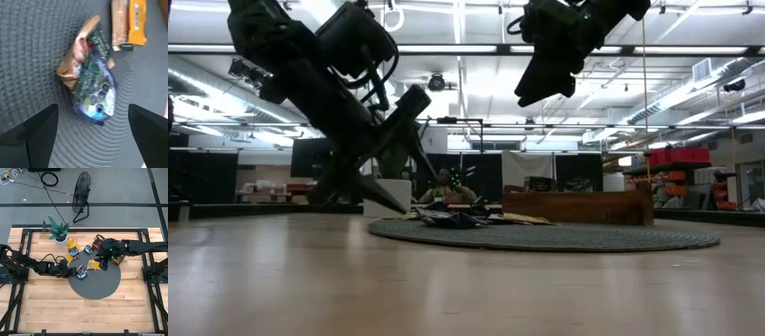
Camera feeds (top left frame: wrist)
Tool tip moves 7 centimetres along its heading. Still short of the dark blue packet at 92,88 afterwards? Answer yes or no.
no
